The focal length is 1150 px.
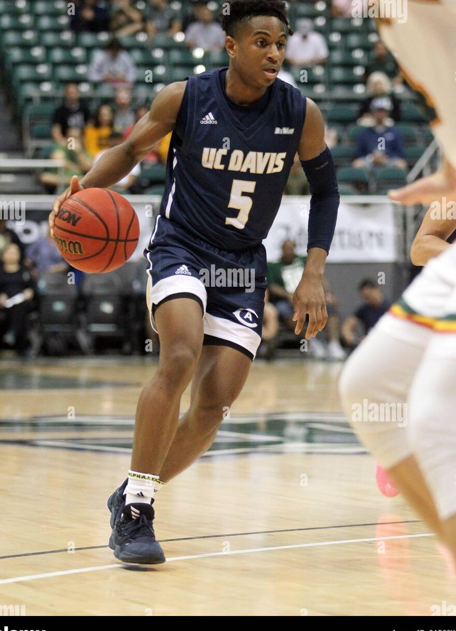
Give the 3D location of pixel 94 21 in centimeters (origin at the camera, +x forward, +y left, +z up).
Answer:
(1840, 215, 472)

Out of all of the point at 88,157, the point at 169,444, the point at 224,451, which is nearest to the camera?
the point at 169,444

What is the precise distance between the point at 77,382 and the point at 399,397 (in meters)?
9.18

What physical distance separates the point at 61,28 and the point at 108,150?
14.2 metres

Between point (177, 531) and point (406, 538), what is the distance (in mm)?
945

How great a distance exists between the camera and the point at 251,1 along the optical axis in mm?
4549

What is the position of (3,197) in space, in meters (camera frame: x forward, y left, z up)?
(14.16, 2.78, 1.46)

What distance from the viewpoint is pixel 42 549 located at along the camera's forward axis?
431 centimetres

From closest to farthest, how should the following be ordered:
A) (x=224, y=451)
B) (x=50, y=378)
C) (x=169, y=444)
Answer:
(x=169, y=444) → (x=224, y=451) → (x=50, y=378)

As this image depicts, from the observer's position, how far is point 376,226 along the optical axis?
15.1 meters

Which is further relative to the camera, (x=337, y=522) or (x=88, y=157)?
(x=88, y=157)

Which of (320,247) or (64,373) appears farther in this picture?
(64,373)

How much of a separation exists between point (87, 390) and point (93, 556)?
6.61m

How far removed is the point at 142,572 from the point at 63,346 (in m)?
11.0

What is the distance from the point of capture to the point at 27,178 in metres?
16.0

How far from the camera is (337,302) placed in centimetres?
1535

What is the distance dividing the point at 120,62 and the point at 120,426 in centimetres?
997

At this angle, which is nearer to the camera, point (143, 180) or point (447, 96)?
point (447, 96)

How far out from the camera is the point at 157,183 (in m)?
15.4

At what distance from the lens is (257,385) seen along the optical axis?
455 inches

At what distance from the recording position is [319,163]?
486 cm

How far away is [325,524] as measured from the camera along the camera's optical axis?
5.00 meters

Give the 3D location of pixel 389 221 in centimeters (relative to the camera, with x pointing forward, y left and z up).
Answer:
(1516, -213, 124)
